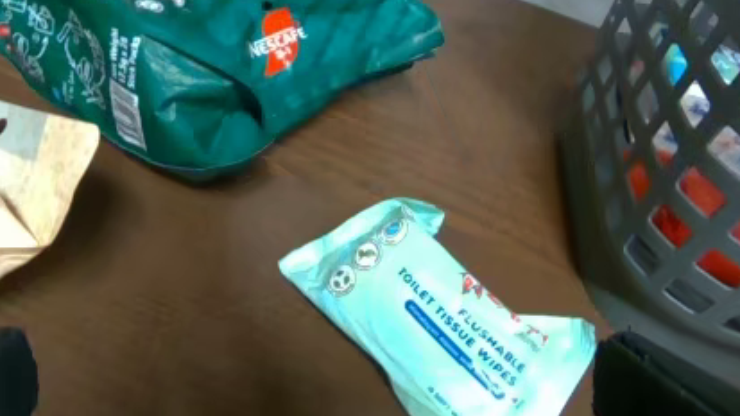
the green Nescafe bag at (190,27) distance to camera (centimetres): 27.6
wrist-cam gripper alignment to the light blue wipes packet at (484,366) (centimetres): right: 6.6, down: 9.6
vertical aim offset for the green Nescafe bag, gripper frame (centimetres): up: 0.5
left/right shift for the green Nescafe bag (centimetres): left: 5.8
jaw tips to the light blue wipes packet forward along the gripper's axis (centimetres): 9.2
